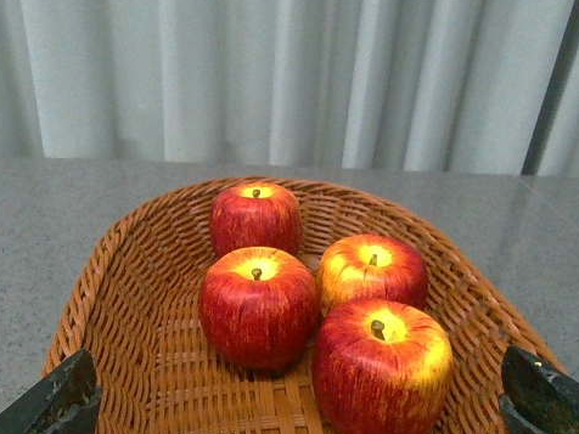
(1) how far ahead of the gripper tips is the apples at (258,308) along its axis
(Unit: millimeters)
Solution: About 134 mm
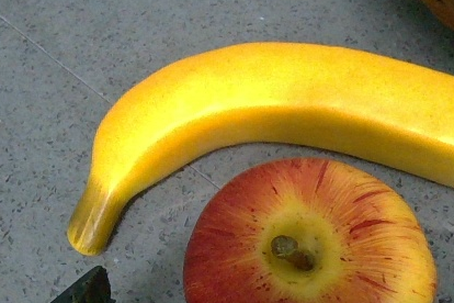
(2) how far ahead of the gripper tips is the banana at (331,112) along its axis
(Unit: millimeters)
Solution: About 78 mm
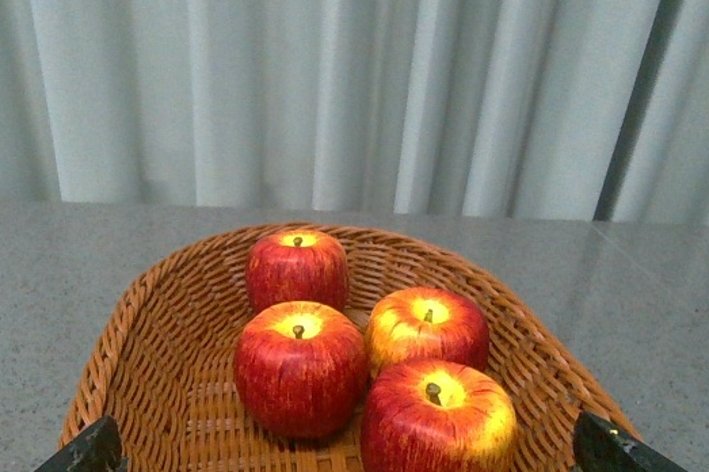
(3) how far ahead of the gripper tips is the basket at (168,327) along its axis
(Unit: millimeters)
Solution: About 213 mm
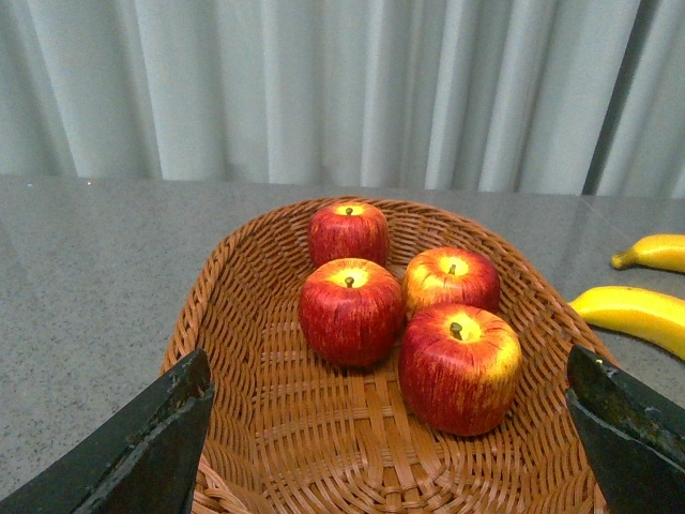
(4) how far ahead of the gripper tips is the apples at (461,365) along its axis
(Unit: millimeters)
Solution: About 84 mm
